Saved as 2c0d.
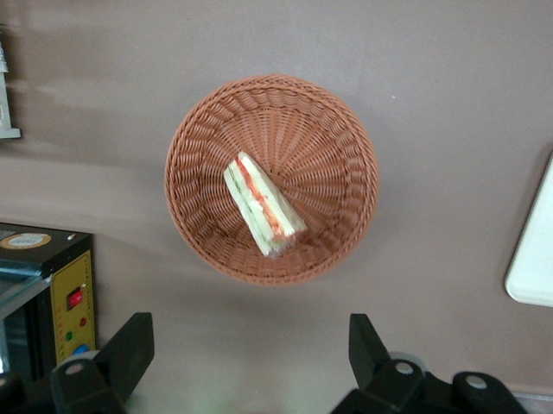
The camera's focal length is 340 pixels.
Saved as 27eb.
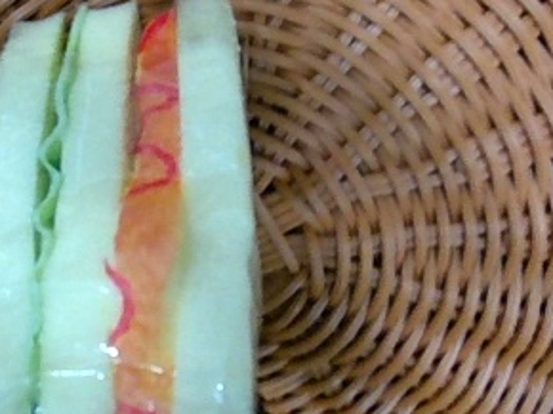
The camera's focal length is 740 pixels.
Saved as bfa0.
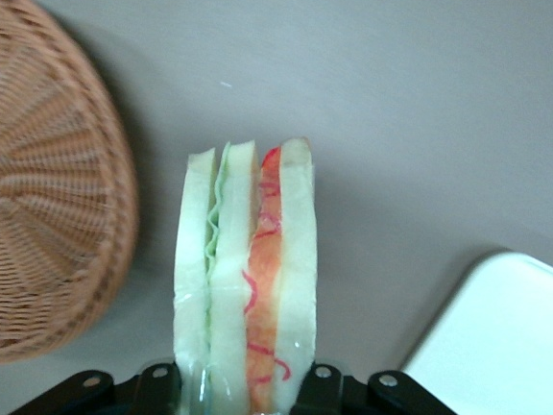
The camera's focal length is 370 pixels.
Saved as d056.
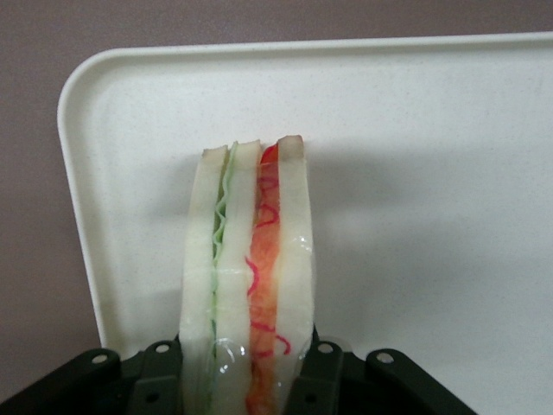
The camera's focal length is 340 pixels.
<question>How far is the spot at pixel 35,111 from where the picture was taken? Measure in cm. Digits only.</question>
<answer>16.2</answer>
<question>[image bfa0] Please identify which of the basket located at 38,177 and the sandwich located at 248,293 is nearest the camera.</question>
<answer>sandwich</answer>
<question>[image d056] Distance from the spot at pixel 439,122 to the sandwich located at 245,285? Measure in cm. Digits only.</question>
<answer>12.7</answer>
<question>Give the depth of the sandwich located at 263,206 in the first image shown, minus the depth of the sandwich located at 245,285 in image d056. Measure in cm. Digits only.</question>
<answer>30.2</answer>
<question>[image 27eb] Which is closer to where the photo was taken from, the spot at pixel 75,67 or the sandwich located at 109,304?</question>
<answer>sandwich located at 109,304</answer>
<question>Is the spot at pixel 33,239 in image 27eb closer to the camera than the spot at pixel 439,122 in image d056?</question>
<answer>Yes.</answer>
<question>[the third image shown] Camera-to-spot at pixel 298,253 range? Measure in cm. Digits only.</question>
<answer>12.6</answer>
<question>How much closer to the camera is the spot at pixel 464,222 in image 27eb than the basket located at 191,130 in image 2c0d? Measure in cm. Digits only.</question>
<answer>26.9</answer>
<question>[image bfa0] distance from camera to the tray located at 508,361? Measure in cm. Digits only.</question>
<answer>32.3</answer>
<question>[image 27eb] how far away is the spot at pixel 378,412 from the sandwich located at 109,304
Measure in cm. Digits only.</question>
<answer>10.1</answer>
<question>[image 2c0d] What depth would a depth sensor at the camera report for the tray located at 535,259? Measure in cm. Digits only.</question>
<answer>52.7</answer>
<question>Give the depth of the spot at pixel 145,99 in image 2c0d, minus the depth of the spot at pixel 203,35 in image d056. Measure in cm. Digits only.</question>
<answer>32.5</answer>
